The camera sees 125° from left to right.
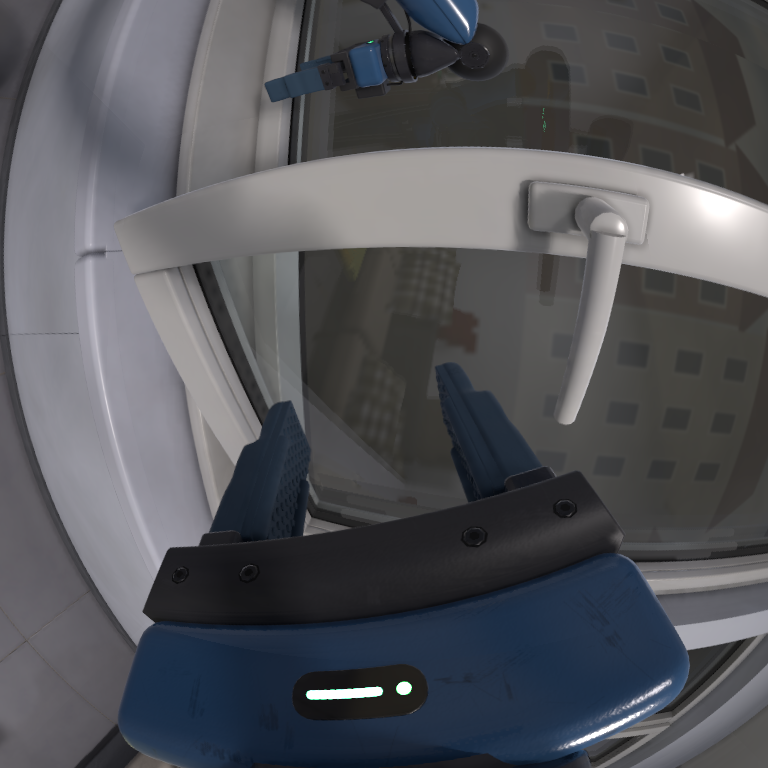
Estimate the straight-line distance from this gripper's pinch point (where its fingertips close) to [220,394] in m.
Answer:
0.29

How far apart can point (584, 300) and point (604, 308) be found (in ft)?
0.04

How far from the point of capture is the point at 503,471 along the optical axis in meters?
0.08

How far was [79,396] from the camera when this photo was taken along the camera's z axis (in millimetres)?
407

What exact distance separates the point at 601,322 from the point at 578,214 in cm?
5.5

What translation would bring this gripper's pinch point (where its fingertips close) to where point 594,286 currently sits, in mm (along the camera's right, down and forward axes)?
(104, -57, -14)

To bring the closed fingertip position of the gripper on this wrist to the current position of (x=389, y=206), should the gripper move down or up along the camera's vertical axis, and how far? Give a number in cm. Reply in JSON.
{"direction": "up", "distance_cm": 11.7}

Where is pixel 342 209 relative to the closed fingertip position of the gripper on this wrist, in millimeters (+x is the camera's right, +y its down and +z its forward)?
(-19, -120, 47)

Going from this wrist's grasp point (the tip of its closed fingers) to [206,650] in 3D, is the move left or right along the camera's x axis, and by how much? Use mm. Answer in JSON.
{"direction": "left", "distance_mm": 24}

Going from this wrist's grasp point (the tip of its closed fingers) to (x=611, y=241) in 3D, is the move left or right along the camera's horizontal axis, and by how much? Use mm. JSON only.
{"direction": "right", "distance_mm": 105}

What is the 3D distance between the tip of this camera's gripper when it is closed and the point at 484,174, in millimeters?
140

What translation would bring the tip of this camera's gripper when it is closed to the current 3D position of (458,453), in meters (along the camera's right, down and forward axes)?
(0.034, 0.014, -0.026)

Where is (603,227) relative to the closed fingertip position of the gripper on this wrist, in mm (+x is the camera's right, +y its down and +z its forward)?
(103, -81, -29)

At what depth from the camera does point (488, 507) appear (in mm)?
62

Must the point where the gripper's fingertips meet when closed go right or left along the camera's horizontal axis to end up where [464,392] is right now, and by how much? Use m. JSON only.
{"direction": "right", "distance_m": 0.034}

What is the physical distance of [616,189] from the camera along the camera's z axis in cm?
14.2

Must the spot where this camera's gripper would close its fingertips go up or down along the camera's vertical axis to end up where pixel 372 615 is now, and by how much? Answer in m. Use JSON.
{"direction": "down", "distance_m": 0.026}

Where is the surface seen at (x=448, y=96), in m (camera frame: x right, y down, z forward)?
(0.407, -1.815, 1.688)

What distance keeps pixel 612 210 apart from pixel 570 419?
0.413ft

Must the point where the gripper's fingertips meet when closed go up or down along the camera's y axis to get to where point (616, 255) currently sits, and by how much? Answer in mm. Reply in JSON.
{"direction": "up", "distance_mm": 68}
